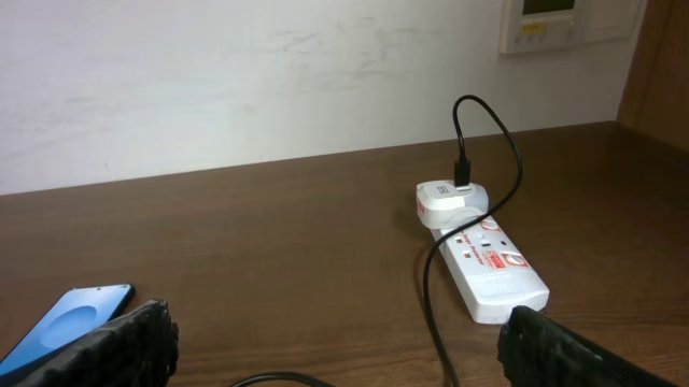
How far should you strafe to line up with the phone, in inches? Left 9.7 inches.
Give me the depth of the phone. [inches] 13.3 inches.
